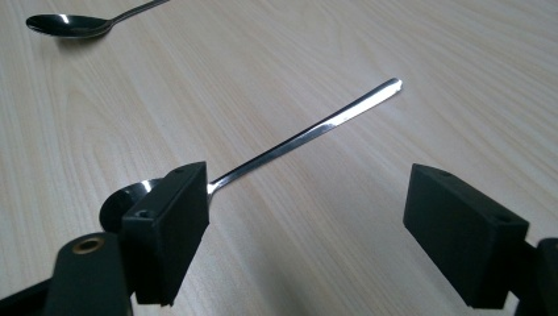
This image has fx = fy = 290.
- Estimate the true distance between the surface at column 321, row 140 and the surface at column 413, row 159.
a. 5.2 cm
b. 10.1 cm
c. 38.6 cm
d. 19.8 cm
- a
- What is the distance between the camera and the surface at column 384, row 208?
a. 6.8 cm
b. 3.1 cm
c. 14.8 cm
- c
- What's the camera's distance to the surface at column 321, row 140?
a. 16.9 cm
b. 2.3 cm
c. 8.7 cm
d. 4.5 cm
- a
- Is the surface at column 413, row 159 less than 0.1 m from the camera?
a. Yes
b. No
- b
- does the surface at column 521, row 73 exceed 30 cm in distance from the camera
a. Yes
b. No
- b
